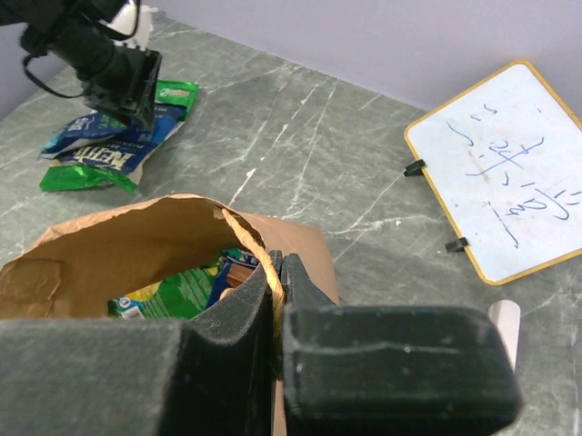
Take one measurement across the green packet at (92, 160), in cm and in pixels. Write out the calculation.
Physical size ≈ 27.5 cm
Opposite edges: (40, 185), (188, 117)
Size in pixels = √((188 - 40)² + (185 - 117)²) = 163 px
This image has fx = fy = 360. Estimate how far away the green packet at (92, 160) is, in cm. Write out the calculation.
Distance from the camera = focal length × physical size / size in pixels = 360 × 27.5 / 163 = 60.7 cm
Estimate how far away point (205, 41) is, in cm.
79.3
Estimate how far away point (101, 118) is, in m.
0.621
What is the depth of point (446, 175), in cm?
56.7
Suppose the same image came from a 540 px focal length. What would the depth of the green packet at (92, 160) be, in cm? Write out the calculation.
Distance from the camera = focal length × physical size / size in pixels = 540 × 27.5 / 163 = 91.1 cm
